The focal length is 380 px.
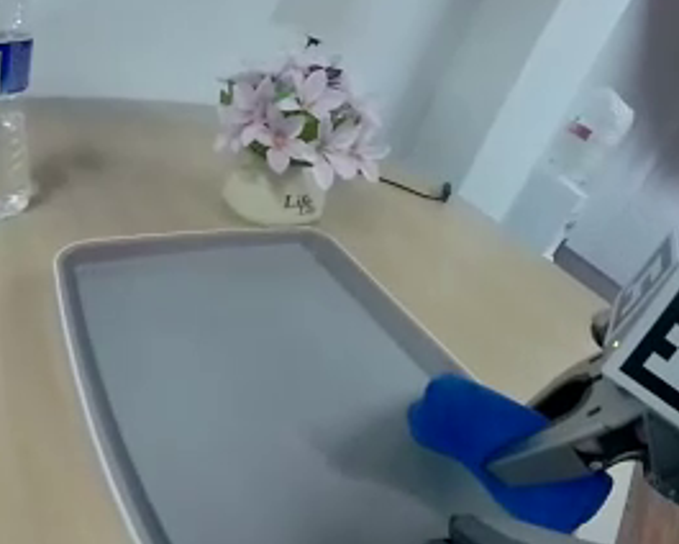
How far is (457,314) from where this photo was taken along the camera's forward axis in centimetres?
44.7

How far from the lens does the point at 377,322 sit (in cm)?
36.1

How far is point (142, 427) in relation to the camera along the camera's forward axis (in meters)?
0.211

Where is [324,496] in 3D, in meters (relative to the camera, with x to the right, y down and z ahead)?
(-0.014, 0.128, 0.204)

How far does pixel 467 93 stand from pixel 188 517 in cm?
136.8

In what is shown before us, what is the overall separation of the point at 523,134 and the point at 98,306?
146.8cm

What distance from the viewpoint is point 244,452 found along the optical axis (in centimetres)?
21.6

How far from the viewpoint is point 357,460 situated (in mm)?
231

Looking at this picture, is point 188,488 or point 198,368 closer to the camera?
point 188,488

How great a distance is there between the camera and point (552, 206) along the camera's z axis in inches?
67.23

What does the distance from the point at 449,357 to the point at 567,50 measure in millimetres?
1376

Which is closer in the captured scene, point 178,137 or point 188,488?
point 188,488

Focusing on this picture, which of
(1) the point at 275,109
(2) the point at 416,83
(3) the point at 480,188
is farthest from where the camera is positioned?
(3) the point at 480,188

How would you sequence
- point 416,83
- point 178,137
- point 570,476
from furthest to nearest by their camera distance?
point 416,83 > point 178,137 > point 570,476

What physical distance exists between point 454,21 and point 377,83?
0.344 metres

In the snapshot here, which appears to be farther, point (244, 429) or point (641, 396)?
point (244, 429)

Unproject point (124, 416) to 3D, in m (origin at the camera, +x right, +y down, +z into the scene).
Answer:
(-0.129, 0.079, 0.213)

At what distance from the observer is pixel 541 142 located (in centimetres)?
145.6

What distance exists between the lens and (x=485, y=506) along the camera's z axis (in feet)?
0.711

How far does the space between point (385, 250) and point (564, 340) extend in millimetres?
288

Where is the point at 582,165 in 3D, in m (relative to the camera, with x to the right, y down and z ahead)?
(1.133, -0.558, 1.610)

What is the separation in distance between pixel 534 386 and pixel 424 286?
18.5 centimetres

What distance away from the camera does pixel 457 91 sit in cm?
124.2
